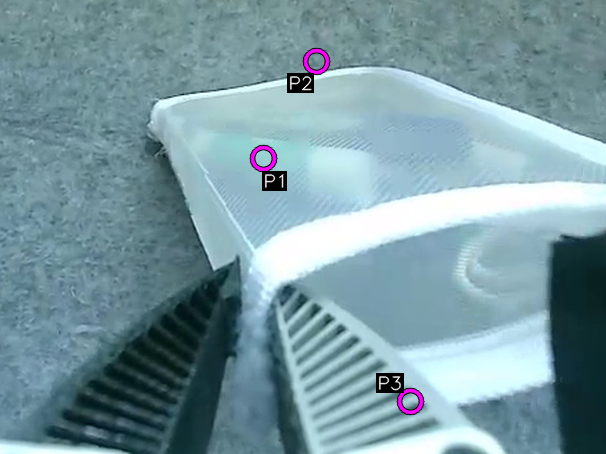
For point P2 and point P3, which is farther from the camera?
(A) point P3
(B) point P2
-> B
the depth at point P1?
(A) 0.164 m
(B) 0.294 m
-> B
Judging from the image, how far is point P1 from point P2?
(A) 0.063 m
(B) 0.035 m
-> A
